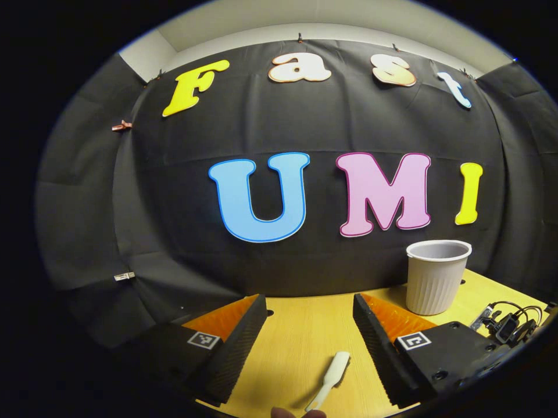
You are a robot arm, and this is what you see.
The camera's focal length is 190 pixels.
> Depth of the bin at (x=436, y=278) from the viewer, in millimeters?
384 mm
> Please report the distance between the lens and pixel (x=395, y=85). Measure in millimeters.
521 mm
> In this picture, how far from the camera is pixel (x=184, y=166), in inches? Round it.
27 in
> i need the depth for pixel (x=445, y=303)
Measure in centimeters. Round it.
35 cm
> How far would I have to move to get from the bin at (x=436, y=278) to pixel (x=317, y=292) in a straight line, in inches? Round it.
18 in
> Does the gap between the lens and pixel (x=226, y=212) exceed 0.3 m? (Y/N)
Y
